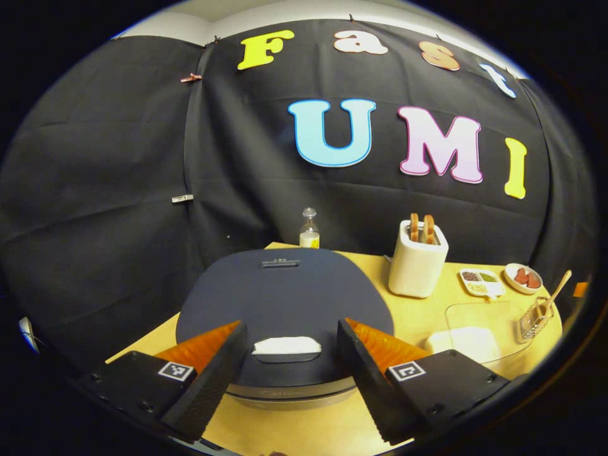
Input: Answer this for the image: the surface at (184, 322) closer to the camera than the surface at (269, 367)?
(A) Yes (B) No
Output: (B)
Input: Find the depth of the surface at (332, 360).
(A) 6.1 centimetres (B) 24.1 centimetres (C) 12.2 centimetres
Output: (C)
Input: is the surface at (246, 187) more distant from the lens than the surface at (417, 260)
(A) Yes (B) No
Output: (A)
Input: Distance of the surface at (199, 153) from the lens?
(A) 79.2 centimetres (B) 47.7 centimetres
Output: (A)
Input: please estimate depth for the surface at (294, 209)
(A) 22.1 centimetres (B) 77.3 centimetres (C) 144.5 centimetres (D) 41.4 centimetres
Output: (B)
Input: Distance, the surface at (294, 209) to the surface at (417, 260)?
(A) 4.7 centimetres (B) 22.7 centimetres (C) 10.3 centimetres (D) 49.8 centimetres
Output: (D)
Input: Work out how far the surface at (199, 153) is from the surface at (246, 187).
(A) 31.9 centimetres (B) 57.9 centimetres (C) 104.9 centimetres
Output: (A)
